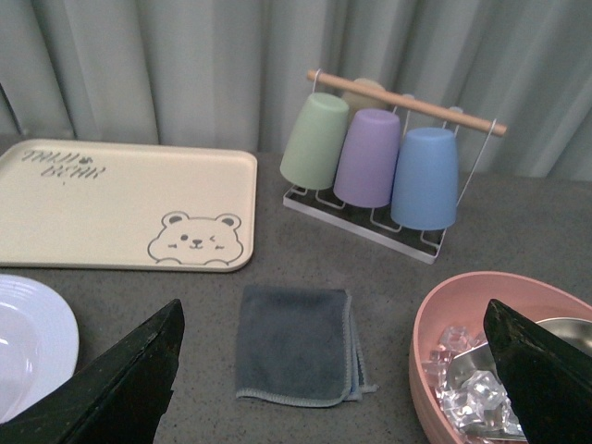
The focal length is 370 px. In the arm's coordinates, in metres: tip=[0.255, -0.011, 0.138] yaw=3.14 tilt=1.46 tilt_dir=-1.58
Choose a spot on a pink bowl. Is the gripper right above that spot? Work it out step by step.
Pink bowl: at (435, 315)
Going straight down, the gripper lands: below the image
Gap right in the image ≈ 0.136 m
Gap up in the image ≈ 0.155 m
Image right, in the arm's axes = (cos(yaw), sin(yaw)) = (cos(3.14), sin(3.14)) = (-1.000, 0.002)
Image up, in the arm's axes = (-sin(yaw), cos(yaw)) = (-0.002, -1.000)
Move = gap right * image right + gap up * image up = 0.136 * (-1.000, 0.002) + 0.155 * (-0.002, -1.000) = (-0.136, -0.155) m
Goal = tip + move = (0.255, -0.011) + (-0.136, -0.155) = (0.119, -0.166) m
Length of the move = sqrt((-0.136)^2 + (-0.155)^2) = 0.206 m
Lined up (within 0.02 m)? 0.206 >= 0.02, so no
